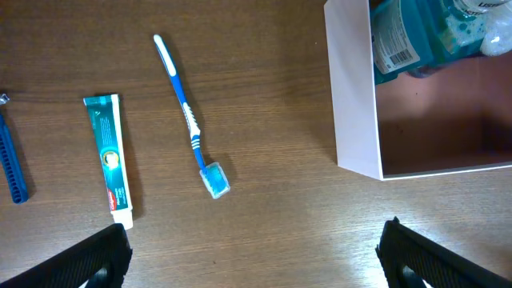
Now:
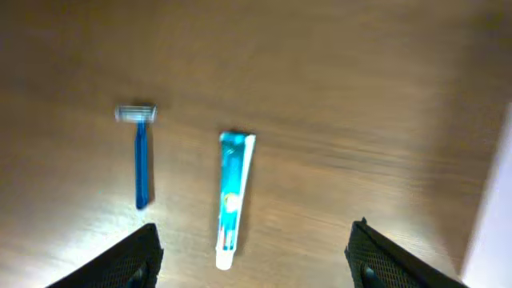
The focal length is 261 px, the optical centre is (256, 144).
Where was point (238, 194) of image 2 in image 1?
[116, 151]
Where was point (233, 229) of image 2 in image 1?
[121, 186]
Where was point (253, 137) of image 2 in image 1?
[116, 95]
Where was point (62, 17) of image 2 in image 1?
out of view
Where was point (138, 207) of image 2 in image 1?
[17, 202]
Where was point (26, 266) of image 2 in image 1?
out of view
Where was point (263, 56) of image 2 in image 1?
[105, 18]
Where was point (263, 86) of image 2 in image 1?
[113, 46]
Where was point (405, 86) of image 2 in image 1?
[237, 15]
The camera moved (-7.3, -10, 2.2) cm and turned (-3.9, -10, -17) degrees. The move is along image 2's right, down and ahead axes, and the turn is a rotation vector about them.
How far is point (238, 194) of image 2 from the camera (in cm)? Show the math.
In image 1: (116, 151)
Lens distortion: small
With the camera's turn undone = (116, 151) rotated by (3.9, 10, 17) degrees = (175, 101)
Shift in y = 101 − 194 = -93 px
Pixels from centre = 101 − 144 = -43 px
Depth = (focal length × move down − pixels from centre × move ahead) / shift = (261 × (-10) − (-43) × 2.2) / (-93) = (-2610 − (-94.6)) / (-93) = -2515.4 / (-93) = 27.0 cm
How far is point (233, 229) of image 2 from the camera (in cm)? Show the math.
In image 1: (121, 186)
Lens distortion: small
With the camera's turn undone = (121, 186) rotated by (3.9, 10, 17) degrees = (171, 134)
Shift in y = 134 − 229 = -95 px
Pixels from centre = 134 − 144 = -10 px
Depth = (focal length × move down − pixels from centre × move ahead) / shift = (261 × (-10) − (-10) × 2.2) / (-95) = (-2610 − (-22)) / (-95) = -2588 / (-95) = 27.2 cm
